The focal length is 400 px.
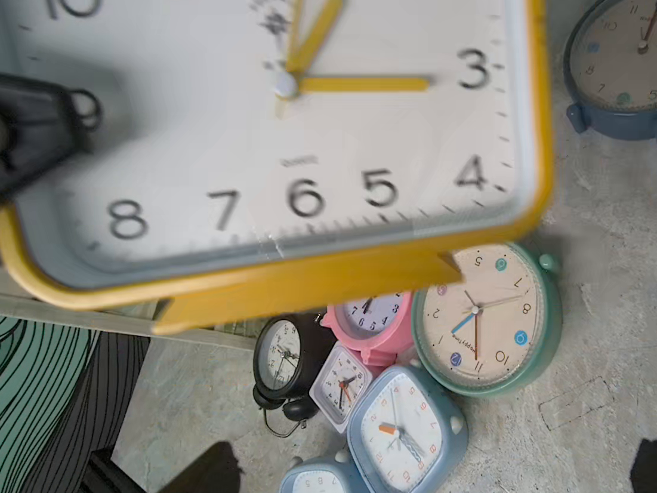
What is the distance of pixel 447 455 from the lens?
30.6 cm

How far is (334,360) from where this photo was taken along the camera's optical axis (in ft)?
1.370

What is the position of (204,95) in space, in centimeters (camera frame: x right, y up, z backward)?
(-4.1, 5.0, -15.7)

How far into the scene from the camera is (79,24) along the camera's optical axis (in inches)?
6.37

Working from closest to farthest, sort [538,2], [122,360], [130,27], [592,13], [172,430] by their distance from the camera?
[538,2] < [130,27] < [592,13] < [172,430] < [122,360]

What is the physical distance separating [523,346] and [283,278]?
0.217m

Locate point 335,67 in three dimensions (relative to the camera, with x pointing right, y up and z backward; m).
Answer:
(0.004, 0.059, -0.146)

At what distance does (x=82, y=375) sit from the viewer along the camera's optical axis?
743 millimetres

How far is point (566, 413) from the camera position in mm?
273

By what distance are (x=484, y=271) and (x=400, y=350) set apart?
112mm

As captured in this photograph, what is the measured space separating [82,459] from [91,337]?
0.178 meters

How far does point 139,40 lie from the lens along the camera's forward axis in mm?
158

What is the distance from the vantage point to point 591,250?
288mm

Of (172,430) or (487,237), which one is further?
(172,430)

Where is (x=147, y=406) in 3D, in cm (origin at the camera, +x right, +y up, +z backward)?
(-25.4, -22.2, -69.6)

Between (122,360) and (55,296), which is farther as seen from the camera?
(122,360)

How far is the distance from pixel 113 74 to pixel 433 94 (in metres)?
0.112

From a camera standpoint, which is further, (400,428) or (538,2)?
(400,428)

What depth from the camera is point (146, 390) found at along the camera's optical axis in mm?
713

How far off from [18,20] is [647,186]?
0.370 m

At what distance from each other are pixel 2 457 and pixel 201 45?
0.743 metres

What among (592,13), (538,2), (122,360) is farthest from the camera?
(122,360)

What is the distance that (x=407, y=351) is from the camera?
381 millimetres
